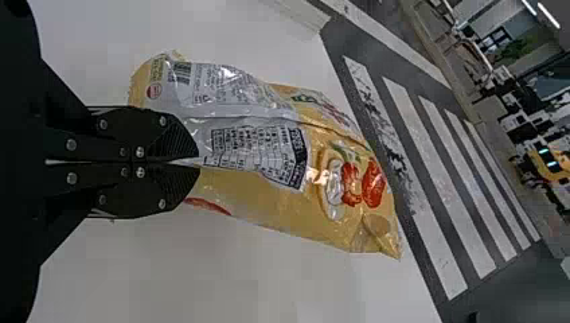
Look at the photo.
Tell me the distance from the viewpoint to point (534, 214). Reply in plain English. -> That's 5.07 metres.
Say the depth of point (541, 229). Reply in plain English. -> Around 4.90 metres.
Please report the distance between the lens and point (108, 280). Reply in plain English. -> I'd estimate 0.21 metres.
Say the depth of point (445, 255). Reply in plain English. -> About 2.28 metres.
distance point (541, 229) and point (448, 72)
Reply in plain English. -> 3.36 metres or so.
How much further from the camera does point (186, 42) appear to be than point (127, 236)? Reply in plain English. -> Point (186, 42) sits 0.16 metres further back.
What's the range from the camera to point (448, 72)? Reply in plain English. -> It's roughly 6.04 metres from the lens.
